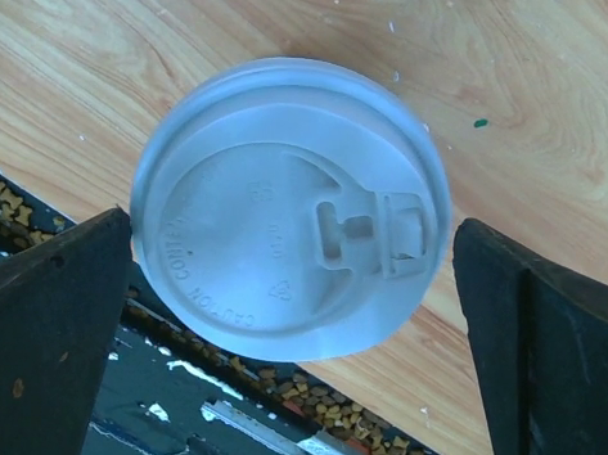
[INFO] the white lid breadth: 8.6 centimeters
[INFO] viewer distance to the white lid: 14.2 centimeters
